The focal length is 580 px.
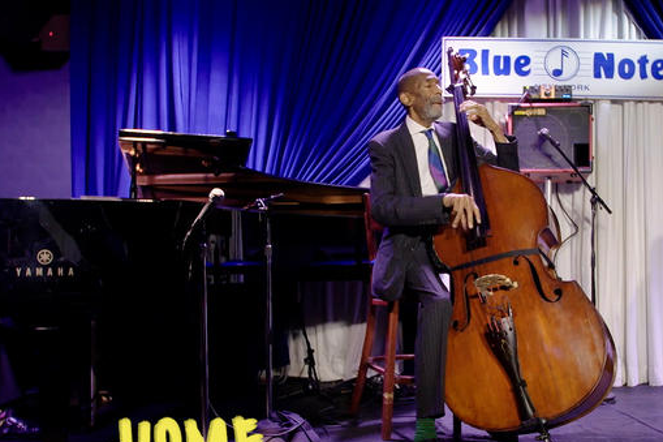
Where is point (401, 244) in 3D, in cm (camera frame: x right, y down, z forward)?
(29, 10, 243)

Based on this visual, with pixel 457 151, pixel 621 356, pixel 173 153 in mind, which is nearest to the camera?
pixel 457 151

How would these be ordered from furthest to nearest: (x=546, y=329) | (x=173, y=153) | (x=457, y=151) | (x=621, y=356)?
(x=621, y=356) → (x=173, y=153) → (x=457, y=151) → (x=546, y=329)

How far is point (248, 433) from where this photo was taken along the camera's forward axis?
2.58 m

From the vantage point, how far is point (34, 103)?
13.6 ft

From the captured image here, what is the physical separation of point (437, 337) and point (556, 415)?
1.59ft

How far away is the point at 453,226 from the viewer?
7.00 feet

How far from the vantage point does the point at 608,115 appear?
407 cm

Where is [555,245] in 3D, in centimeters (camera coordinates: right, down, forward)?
(81, 9, 219)

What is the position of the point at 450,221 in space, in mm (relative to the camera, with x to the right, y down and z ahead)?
(431, 2, 2184)

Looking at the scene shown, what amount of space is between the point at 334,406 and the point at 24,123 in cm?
299

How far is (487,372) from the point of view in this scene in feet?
6.60

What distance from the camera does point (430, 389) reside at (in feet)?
7.24

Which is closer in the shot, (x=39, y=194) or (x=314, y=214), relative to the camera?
(x=314, y=214)

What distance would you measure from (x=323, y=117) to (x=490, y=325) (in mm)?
2401

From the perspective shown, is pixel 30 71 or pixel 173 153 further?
pixel 30 71

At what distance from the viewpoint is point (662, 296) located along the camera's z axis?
398 cm

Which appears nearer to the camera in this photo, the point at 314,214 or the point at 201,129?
the point at 314,214

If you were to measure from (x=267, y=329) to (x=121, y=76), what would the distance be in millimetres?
2507

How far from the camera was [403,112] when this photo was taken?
4057 millimetres

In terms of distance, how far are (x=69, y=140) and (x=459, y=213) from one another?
3172mm

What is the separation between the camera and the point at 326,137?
13.3ft

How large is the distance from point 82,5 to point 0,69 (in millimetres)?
789
